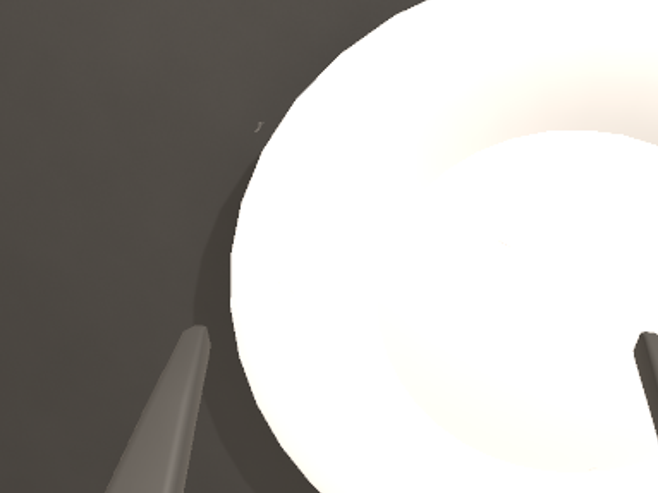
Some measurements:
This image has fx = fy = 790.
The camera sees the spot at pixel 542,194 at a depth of 0.212 metres.
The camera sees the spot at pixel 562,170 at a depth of 0.208 metres.
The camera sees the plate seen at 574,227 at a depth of 0.213 metres.
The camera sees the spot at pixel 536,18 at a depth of 0.186 metres.
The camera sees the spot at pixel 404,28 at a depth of 0.193 metres.
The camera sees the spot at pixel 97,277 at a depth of 0.263 metres.
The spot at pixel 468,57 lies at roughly 0.194 metres from the camera.
